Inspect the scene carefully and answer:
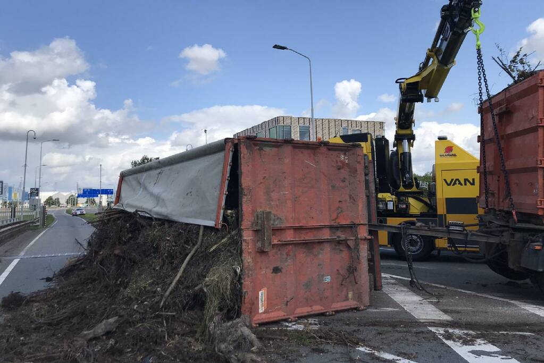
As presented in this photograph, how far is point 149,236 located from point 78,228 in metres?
25.1

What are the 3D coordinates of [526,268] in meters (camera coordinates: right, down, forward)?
(3.99, 1.37, 6.48)

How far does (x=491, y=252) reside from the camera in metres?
7.21

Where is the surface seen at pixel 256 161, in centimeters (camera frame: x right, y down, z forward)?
(-20, -26, 537)

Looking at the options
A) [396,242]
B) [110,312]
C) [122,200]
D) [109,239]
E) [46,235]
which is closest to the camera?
[110,312]

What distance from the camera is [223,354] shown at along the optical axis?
13.3 ft

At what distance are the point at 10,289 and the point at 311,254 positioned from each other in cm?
593

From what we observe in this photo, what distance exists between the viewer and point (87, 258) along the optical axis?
305 inches

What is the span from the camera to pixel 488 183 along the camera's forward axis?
7.86 metres

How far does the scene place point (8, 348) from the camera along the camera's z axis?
4445mm

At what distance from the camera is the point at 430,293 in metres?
7.19

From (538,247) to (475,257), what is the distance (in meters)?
4.13

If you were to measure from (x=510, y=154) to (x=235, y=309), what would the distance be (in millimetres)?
5179

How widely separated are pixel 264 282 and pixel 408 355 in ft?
6.14

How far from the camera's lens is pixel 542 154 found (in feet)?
19.6

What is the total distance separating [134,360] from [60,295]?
2.84m

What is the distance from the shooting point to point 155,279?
5.42m

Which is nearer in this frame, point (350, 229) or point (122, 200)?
point (350, 229)

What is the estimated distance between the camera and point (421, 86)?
10.3 metres

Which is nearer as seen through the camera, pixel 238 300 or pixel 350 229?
pixel 238 300

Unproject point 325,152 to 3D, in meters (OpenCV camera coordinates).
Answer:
(0.76, -0.42, 5.90)

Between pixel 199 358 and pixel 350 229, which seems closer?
pixel 199 358

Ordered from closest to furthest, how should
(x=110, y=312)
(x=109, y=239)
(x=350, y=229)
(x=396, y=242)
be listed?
1. (x=110, y=312)
2. (x=350, y=229)
3. (x=109, y=239)
4. (x=396, y=242)
